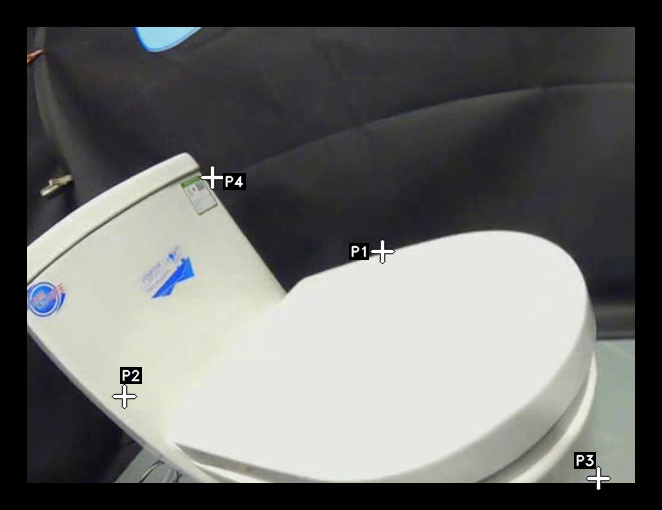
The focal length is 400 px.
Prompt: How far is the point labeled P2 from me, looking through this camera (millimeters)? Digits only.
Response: 415

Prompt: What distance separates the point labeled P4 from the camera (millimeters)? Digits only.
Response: 952

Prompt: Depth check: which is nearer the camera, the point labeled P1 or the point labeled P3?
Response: point labeled P3

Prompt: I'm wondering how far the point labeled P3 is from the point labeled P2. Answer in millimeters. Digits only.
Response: 635

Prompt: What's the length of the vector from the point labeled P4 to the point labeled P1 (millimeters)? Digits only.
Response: 478

